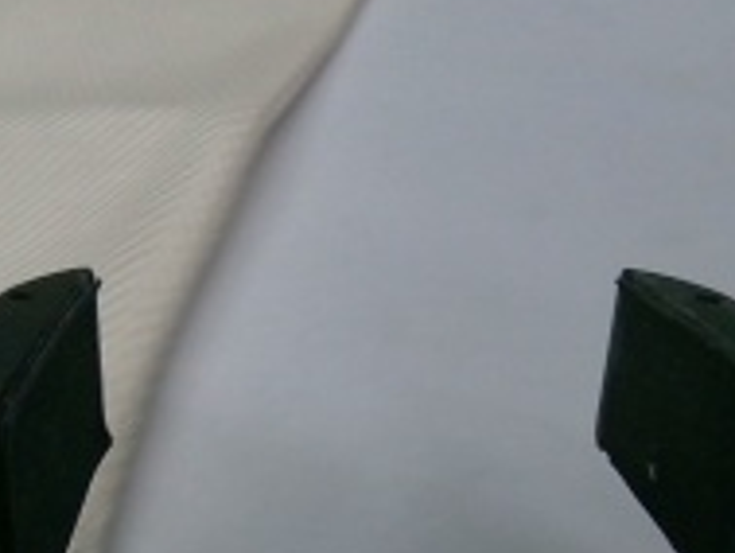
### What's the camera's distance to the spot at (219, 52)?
27.8 cm.

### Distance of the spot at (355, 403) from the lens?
18.6 cm.

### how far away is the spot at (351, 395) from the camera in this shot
18.8 cm.

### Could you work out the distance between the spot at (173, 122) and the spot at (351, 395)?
11.5 cm.

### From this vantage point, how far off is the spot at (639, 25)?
27.1 cm.

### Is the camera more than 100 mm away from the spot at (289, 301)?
Yes.

